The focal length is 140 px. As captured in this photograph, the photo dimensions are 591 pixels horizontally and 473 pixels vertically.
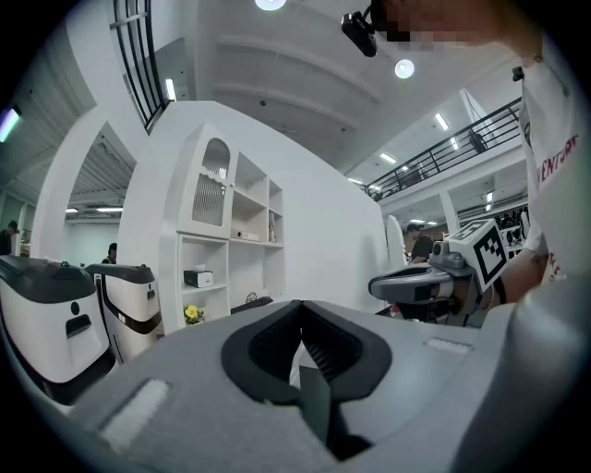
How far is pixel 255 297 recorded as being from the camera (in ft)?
3.928

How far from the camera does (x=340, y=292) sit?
5.339ft

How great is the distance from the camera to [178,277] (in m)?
0.463

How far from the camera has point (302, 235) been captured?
159.1 cm

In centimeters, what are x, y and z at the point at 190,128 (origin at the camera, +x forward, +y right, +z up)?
(130.3, -139.7, 138.7)

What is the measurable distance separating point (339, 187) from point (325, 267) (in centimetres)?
129.7

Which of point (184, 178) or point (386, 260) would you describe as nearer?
point (184, 178)

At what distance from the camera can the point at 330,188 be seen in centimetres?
200.8

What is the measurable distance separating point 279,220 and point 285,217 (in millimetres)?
149

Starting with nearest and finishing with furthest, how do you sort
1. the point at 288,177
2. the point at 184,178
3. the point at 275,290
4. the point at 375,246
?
the point at 184,178 → the point at 275,290 → the point at 288,177 → the point at 375,246

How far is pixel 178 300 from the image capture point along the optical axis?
442 mm

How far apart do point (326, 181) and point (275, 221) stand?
111.2 cm

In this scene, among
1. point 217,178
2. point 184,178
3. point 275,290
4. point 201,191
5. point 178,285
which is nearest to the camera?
point 178,285

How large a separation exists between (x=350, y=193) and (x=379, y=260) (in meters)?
1.212

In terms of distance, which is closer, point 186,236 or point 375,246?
point 186,236

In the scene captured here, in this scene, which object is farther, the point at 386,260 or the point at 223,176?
the point at 386,260

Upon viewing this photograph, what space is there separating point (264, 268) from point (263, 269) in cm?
1.5

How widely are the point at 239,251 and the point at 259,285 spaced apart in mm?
405

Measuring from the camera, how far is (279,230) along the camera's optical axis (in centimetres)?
140.8

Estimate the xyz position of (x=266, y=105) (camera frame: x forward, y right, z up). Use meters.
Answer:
(3.358, -0.945, 3.980)

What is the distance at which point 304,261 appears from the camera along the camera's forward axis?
1.513m

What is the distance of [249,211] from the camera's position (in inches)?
47.11

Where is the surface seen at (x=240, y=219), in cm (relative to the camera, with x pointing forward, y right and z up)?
(117.3, -49.6, 13.0)
